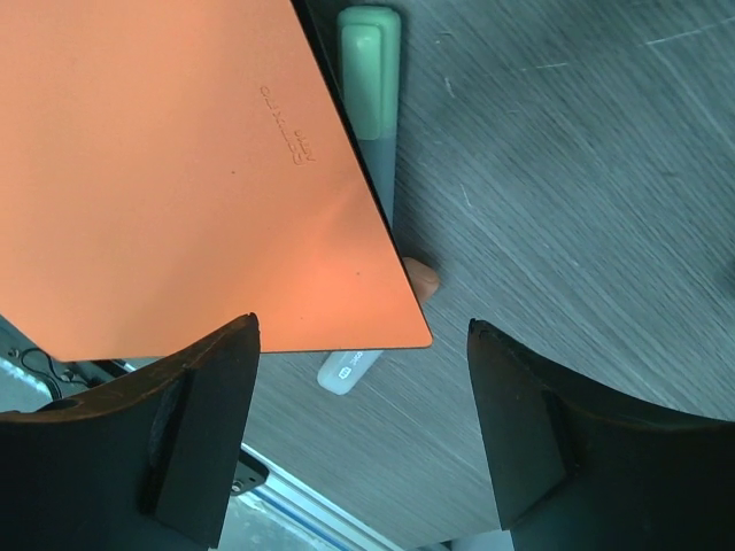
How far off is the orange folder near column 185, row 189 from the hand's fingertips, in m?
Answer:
0.105 m
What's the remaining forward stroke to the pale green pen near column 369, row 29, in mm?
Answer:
84 mm
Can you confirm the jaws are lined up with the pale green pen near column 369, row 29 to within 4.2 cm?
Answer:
no
